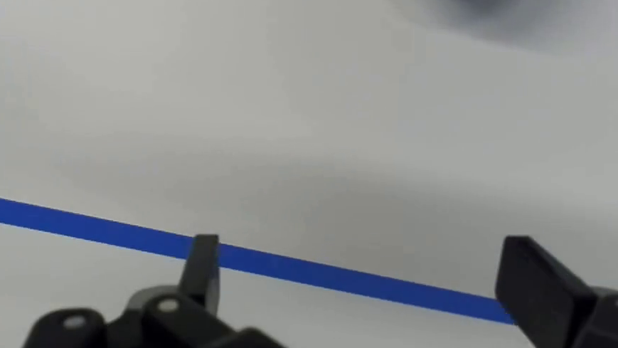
- The spot at pixel (265,344) — depth in m? Tell me briefly.
- Close to 0.093 metres.
- Where along the depth axis is the spot at pixel (355,310), counting from the camera in m? Answer in a sentence.
- It's about 0.493 metres away.
- need distance the spot at pixel (265,344) to the spot at pixel (427,109)
Use m. Tell me briefly.
- About 0.359 metres apart.
- Camera distance of the spot at pixel (263,175) in m? Tell me briefly.
- Close to 0.436 metres.
- Estimate how far from the lens the spot at pixel (490,252) is. Use m. Tell me briefly.
- Looks like 0.482 metres.
- Estimate the true distance between the spot at pixel (148,175) and the spot at pixel (215,118). Use m. Answer in a sentence.
- It comes to 0.075 metres.
